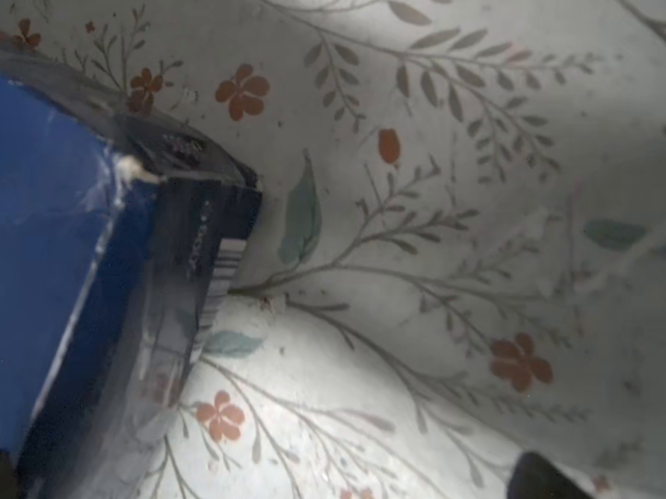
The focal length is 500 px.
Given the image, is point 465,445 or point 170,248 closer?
point 170,248

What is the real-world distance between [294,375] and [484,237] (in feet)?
0.217

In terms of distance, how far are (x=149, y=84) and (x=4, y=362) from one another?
0.098m

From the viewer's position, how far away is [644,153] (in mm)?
131

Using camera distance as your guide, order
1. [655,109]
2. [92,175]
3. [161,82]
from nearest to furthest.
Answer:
[92,175] → [655,109] → [161,82]

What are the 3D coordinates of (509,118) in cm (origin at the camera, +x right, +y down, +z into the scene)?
(4.5, -3.3, 13.6)

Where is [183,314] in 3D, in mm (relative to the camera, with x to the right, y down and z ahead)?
(-38, 15, 124)

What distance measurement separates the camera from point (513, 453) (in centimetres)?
14.3

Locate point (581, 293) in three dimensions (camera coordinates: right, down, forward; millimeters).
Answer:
(60, 9, 136)

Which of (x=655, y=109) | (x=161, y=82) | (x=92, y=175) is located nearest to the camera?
(x=92, y=175)

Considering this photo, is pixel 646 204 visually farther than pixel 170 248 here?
Yes

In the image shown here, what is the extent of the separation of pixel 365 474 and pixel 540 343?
5.9cm

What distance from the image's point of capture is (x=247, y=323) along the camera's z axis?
15.7cm

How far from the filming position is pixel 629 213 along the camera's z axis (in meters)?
0.133

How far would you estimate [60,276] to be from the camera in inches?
3.45

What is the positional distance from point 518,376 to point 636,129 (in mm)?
64

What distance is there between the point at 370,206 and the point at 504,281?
3.9 cm

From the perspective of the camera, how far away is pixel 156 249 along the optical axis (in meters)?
0.095

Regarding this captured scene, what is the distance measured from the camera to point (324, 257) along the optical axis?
15.0cm

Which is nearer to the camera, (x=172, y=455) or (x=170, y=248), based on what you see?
(x=170, y=248)

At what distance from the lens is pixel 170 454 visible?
16.7 cm

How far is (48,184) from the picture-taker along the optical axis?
87 millimetres

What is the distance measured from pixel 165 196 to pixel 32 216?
2.6cm
